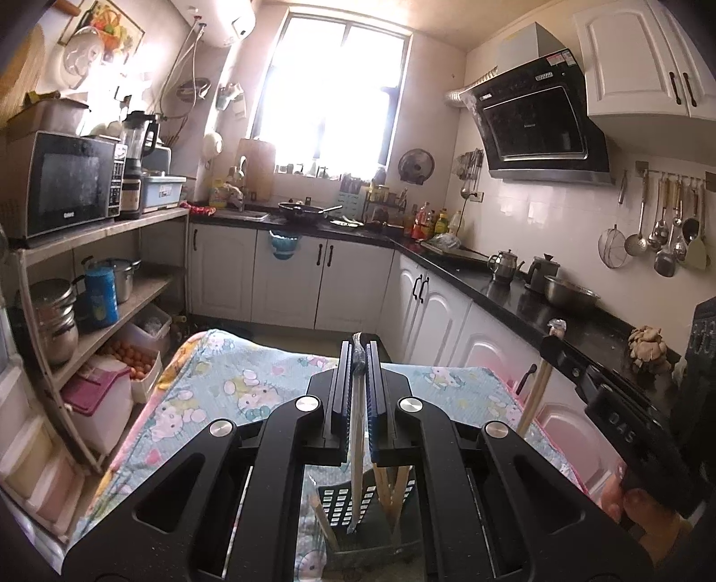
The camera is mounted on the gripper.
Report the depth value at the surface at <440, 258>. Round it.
Looks like 50 in.
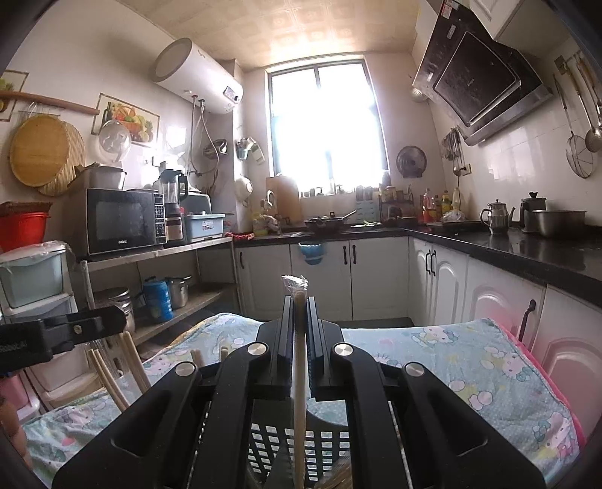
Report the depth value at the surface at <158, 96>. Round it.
Looks like 48 in.
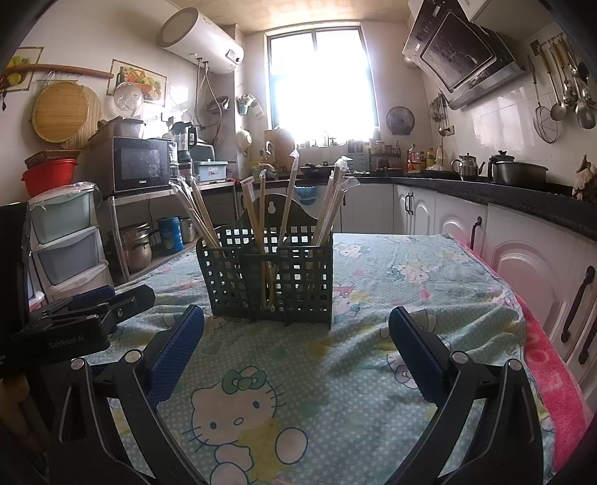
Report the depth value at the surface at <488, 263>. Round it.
Looks like 17 in.
